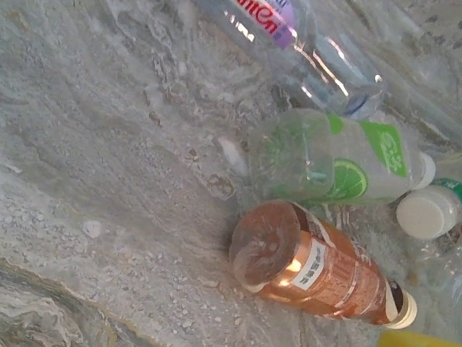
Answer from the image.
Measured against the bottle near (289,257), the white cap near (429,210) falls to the right in the image.
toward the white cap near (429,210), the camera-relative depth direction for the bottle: farther
